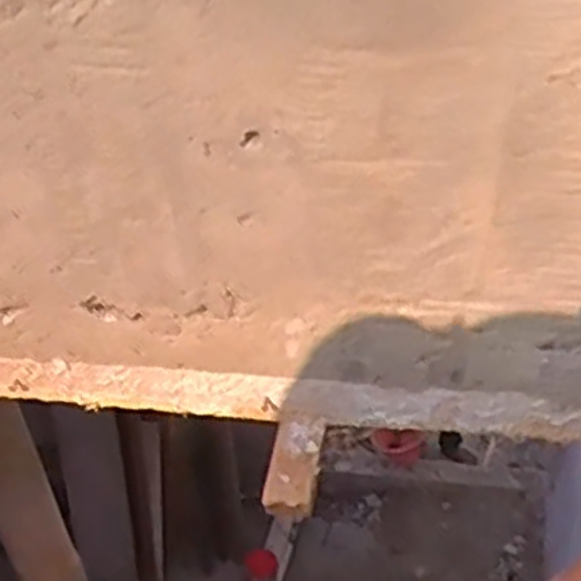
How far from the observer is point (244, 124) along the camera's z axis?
0.366 metres

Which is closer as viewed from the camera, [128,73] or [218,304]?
[128,73]

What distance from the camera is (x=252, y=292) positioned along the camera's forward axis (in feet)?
1.428

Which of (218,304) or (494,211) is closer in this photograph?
(494,211)

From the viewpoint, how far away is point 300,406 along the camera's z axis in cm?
48.8

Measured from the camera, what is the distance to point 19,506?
2.344ft

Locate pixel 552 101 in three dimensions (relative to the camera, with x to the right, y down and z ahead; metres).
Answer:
(0.096, -0.069, 0.335)

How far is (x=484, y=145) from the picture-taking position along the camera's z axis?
1.162 ft

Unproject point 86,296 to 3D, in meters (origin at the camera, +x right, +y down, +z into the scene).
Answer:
(-0.103, 0.003, 0.457)

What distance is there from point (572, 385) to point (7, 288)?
290 millimetres

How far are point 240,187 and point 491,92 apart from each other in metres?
0.113

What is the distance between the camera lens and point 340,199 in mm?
385

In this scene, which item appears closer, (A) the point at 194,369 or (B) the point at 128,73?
(B) the point at 128,73

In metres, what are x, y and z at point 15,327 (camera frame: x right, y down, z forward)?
(-0.148, 0.020, 0.483)

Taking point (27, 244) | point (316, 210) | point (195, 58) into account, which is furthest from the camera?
point (27, 244)

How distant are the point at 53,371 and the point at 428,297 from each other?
8.64 inches

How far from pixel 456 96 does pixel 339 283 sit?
110 millimetres

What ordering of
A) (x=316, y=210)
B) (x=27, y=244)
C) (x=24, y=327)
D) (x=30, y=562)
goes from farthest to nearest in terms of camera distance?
(x=30, y=562)
(x=24, y=327)
(x=27, y=244)
(x=316, y=210)

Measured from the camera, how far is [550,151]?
348mm

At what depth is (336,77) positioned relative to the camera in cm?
34.5

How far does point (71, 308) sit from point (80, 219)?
64 mm

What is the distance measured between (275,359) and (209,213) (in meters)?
0.097

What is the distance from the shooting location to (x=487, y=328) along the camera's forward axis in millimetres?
423
